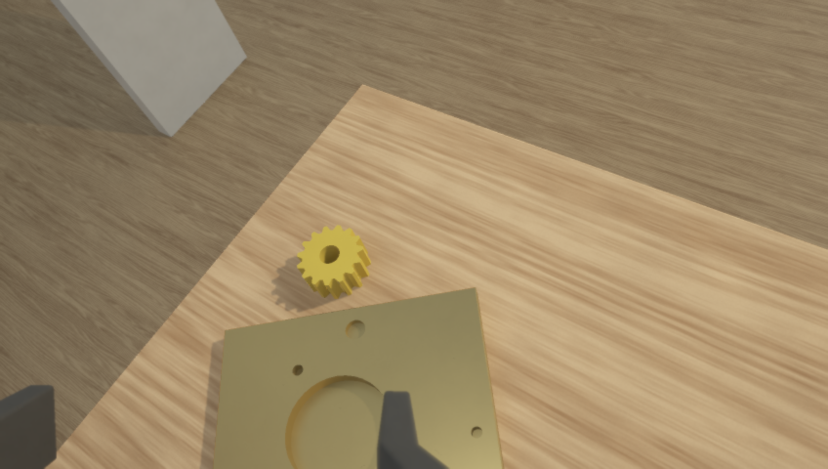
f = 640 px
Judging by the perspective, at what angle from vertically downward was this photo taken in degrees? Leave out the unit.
34
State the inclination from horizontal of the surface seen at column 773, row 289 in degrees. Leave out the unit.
0
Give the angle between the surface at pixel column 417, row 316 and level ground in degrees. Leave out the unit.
0
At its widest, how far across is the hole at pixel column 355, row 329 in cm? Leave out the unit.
1
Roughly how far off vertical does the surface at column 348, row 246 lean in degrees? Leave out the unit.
90
